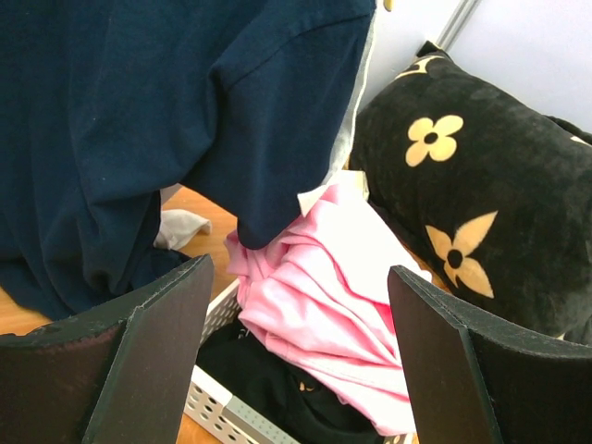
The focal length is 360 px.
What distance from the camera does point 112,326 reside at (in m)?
0.08

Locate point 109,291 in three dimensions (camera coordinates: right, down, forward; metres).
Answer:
(-0.170, 0.059, 0.318)

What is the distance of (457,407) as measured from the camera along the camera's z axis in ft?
0.27

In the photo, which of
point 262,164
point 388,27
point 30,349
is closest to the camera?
point 30,349

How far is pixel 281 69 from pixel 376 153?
55.7 cm

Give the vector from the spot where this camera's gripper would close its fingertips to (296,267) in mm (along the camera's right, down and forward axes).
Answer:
(-3, 14, 127)

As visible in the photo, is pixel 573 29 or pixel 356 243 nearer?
pixel 356 243

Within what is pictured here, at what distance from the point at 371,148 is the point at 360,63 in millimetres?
529

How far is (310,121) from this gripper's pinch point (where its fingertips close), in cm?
12.1

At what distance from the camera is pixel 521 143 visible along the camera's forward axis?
22.99 inches

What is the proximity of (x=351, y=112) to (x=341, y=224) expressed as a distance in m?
0.09

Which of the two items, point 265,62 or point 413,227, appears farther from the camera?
point 413,227

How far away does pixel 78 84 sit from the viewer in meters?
0.23

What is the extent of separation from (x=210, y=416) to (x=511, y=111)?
66.3cm

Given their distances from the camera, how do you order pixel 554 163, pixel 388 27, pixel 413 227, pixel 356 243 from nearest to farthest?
1. pixel 356 243
2. pixel 554 163
3. pixel 413 227
4. pixel 388 27

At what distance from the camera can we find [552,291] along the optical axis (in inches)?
20.53

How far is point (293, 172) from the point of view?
0.819 ft

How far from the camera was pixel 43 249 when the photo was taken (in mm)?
286

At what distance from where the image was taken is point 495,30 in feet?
2.68

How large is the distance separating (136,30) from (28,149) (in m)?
0.13

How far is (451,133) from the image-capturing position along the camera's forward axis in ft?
2.10

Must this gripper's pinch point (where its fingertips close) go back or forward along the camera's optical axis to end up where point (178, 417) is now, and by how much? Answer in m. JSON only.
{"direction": "back", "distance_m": 0.035}

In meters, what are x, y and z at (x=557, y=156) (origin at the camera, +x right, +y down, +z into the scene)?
(0.397, -0.107, 0.555)

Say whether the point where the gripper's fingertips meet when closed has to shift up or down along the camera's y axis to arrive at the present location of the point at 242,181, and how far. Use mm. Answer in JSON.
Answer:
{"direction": "up", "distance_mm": 48}

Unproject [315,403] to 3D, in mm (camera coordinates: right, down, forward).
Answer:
(11, 143, 289)

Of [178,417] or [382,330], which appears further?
[382,330]

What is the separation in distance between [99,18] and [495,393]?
0.27 metres
